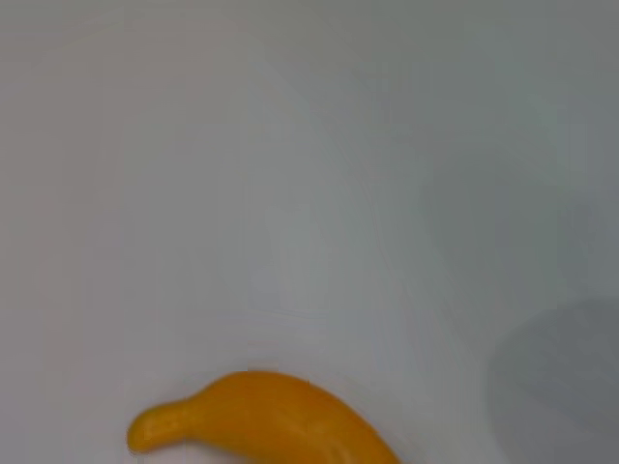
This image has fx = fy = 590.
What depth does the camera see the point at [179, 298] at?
30.6 centimetres
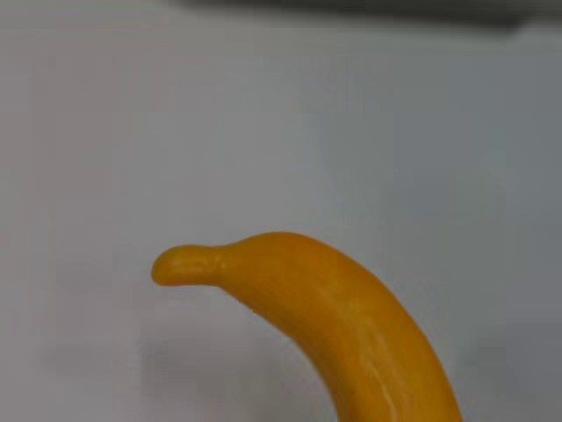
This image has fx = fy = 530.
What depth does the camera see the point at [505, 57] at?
50.8 centimetres
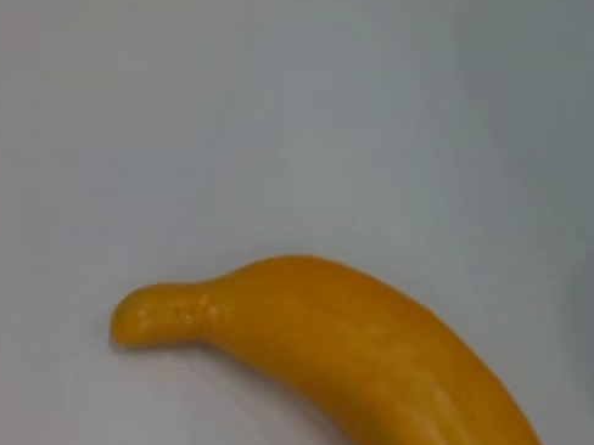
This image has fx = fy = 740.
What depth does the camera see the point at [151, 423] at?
20.2 centimetres
